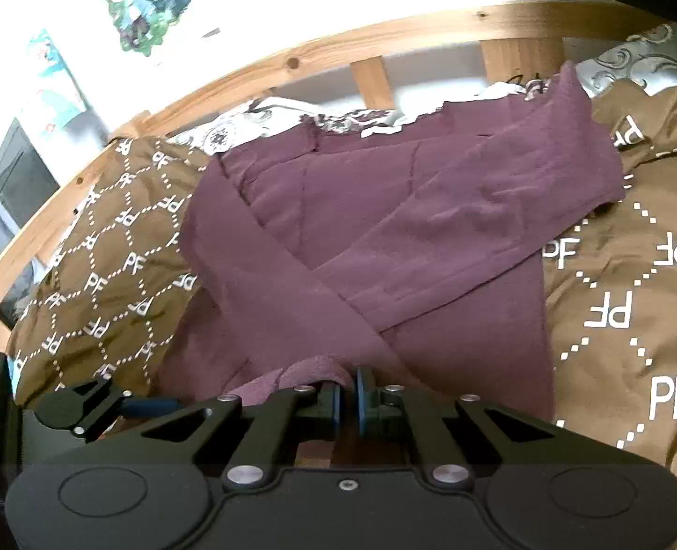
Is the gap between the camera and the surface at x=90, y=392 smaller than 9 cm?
nope
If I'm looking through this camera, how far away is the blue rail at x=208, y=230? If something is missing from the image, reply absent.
absent
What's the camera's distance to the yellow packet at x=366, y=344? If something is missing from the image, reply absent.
absent
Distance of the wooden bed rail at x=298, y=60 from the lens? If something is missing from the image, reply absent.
The wooden bed rail at x=298, y=60 sits about 46.3 cm away.
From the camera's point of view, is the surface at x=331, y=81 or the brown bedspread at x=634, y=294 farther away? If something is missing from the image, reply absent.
The surface at x=331, y=81, by depth.
